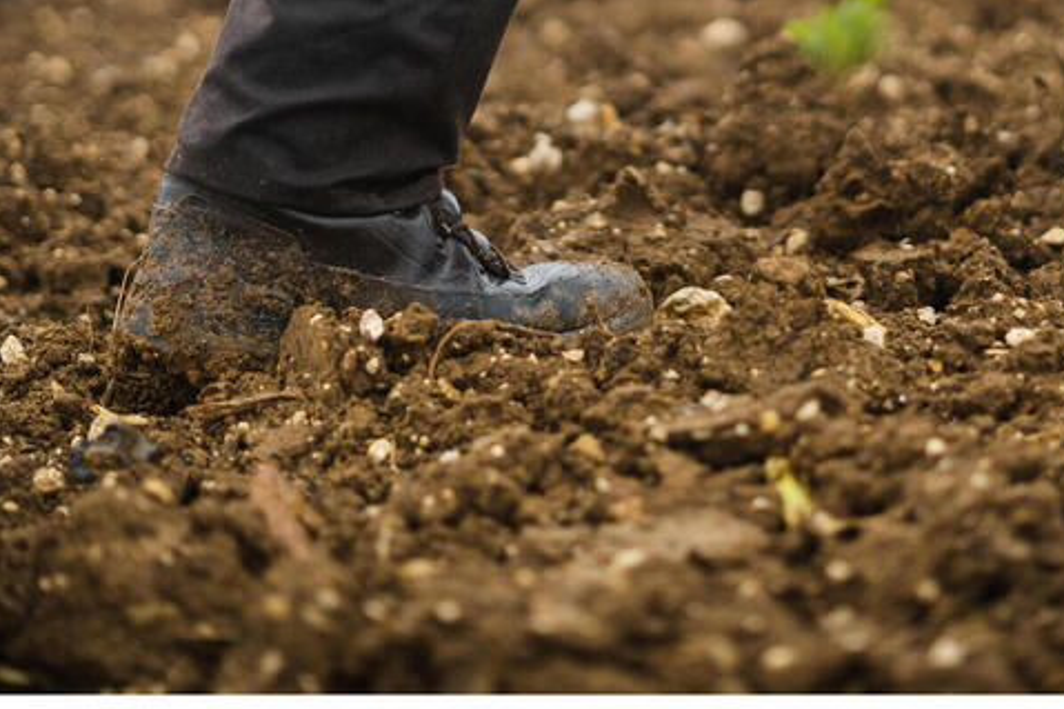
The muddy hiking boot at 338,265 from point 607,461, distance, in m? No need to be exact. Number only. Answer: 0.22
distance from camera to the muddy hiking boot at 338,265, in m? No need to be exact. Number only. Answer: 1.09
Which is the far one, point 274,645 or point 432,52? Answer: point 432,52
how far point 432,52 from point 274,645
Answer in m. No need to be exact. Number only. Answer: 0.35
